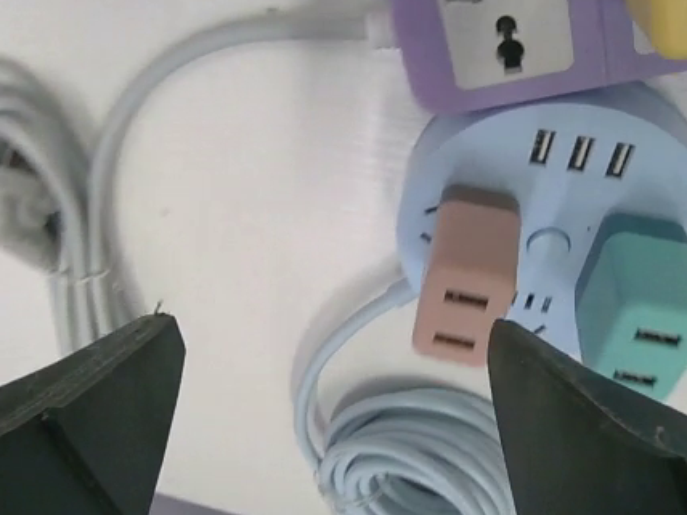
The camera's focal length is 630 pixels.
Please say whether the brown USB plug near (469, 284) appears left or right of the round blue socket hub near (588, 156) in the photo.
Left

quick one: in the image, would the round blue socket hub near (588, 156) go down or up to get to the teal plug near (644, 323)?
Down

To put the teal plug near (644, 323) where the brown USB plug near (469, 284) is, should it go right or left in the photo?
Left

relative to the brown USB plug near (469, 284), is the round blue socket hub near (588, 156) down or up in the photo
Up

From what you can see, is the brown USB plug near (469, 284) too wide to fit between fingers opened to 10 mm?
Yes

